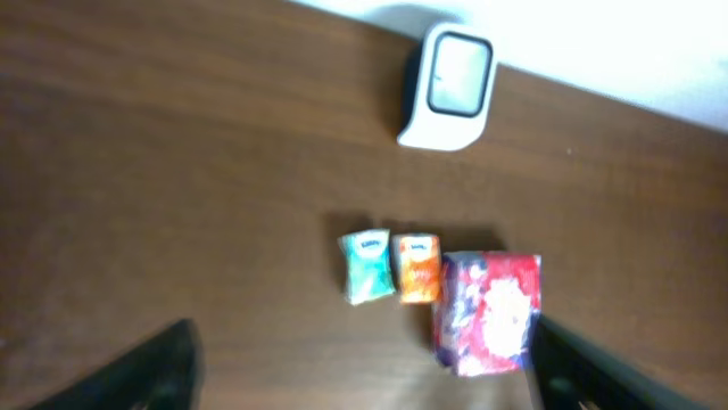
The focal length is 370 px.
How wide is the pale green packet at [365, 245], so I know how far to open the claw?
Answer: Approximately 4.5 centimeters.
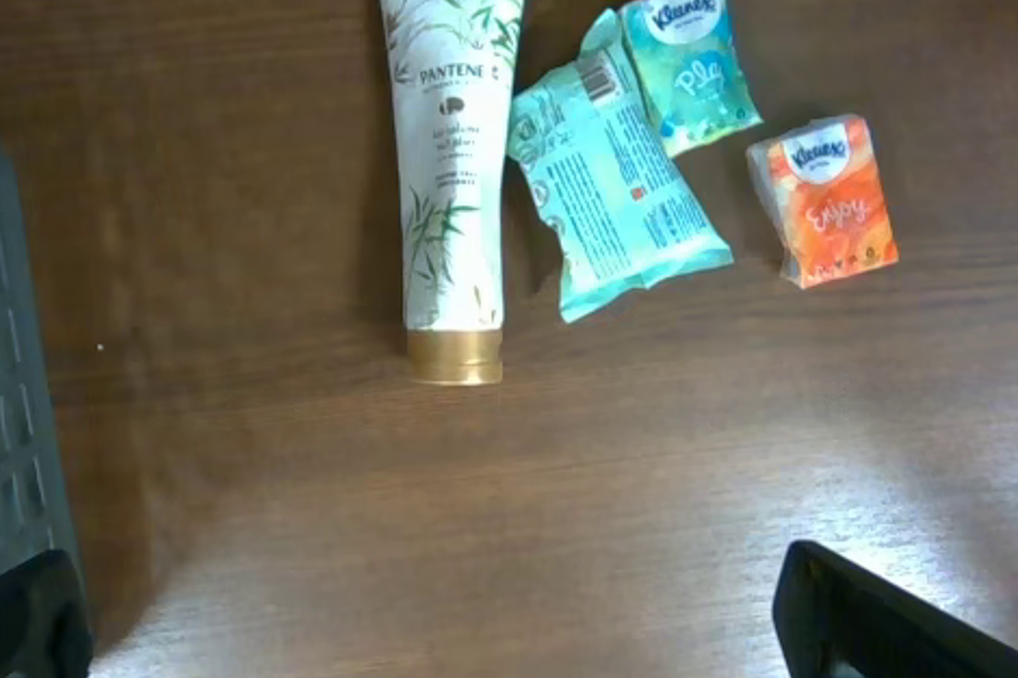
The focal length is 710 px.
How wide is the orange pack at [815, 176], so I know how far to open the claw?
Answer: Approximately 5.3 centimeters.
